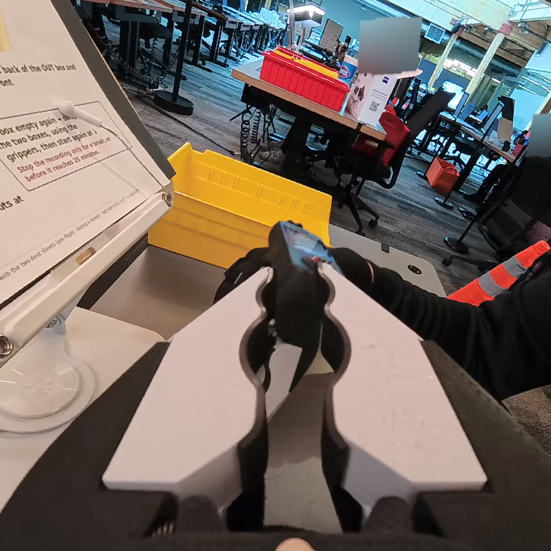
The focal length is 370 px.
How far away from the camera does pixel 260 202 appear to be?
0.729 metres

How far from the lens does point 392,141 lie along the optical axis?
242.4 cm

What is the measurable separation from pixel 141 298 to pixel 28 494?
17.24 inches

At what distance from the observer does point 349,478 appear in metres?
0.067

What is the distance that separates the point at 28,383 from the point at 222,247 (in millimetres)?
304

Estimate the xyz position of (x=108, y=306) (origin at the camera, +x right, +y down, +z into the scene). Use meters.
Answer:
(-0.198, 0.039, 0.451)

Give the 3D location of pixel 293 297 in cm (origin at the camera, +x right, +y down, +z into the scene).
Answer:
(0.7, 0.9, 13.9)

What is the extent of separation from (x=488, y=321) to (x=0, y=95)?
0.511 metres

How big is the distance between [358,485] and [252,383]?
3.0 centimetres

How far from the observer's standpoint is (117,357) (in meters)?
0.392

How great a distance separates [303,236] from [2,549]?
22.4 centimetres

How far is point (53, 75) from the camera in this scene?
0.287 m

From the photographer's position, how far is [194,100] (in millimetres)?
4285

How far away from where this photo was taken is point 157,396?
0.079 meters

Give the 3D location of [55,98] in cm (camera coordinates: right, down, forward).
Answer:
(-15.3, -12.2, 28.1)

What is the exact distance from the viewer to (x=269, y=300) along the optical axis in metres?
0.125

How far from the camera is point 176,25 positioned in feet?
15.923

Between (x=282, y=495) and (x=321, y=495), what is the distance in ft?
0.131
